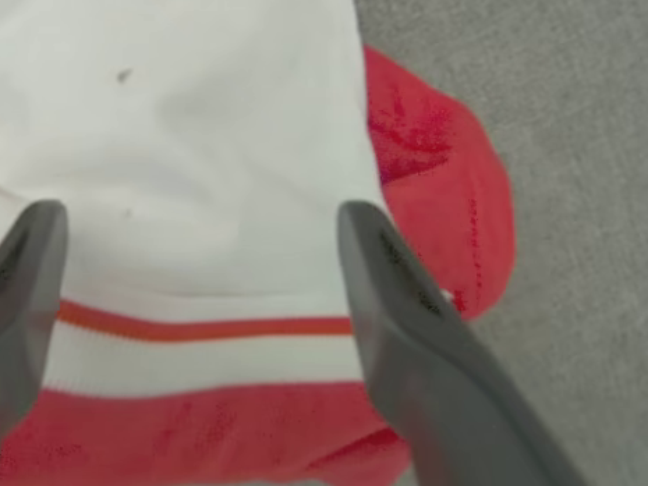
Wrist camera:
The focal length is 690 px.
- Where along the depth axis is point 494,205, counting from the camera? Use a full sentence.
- Looking through the camera, point 494,205 is about 173 mm away.
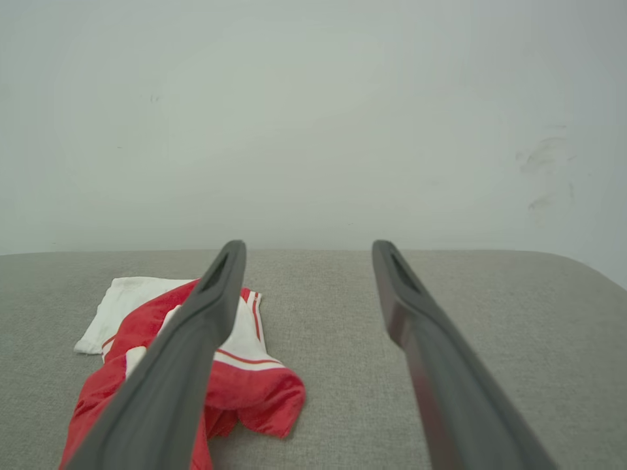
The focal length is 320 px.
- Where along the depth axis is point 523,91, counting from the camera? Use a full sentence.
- Looking through the camera, point 523,91 is about 553 mm away.
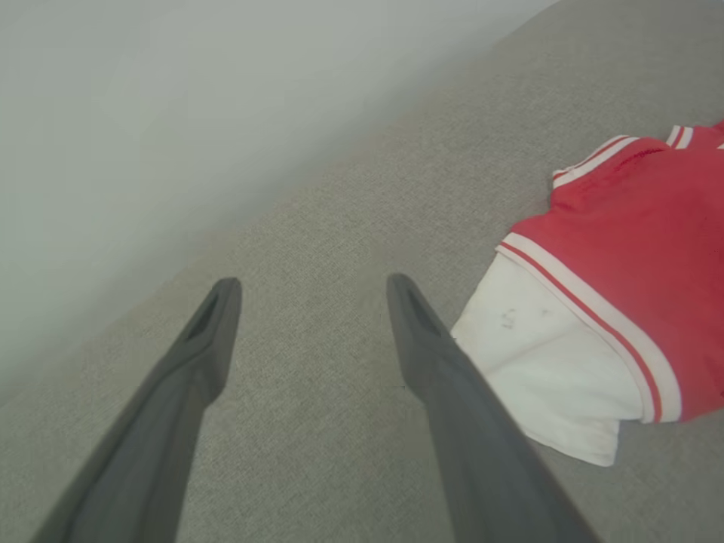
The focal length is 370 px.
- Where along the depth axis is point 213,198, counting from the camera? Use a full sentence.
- Looking through the camera, point 213,198 is about 472 mm away.
